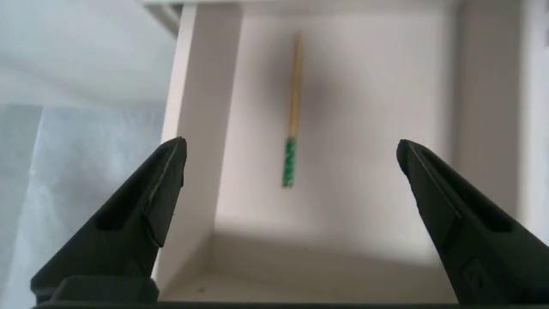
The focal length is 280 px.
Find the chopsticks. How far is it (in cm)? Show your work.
Pixel: (292, 112)
Endpoints: (287, 187), (300, 36)
Apparent size = √((300 − 287)² + (187 − 36)²) = 152 px
Physical size ≈ 22.1 cm
Distance from the camera = focal length × physical size / apparent size = 280 × 22.1 / 152 = 40.7 cm
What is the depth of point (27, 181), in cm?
97.4
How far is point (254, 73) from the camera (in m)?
0.423
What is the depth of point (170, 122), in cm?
30.2
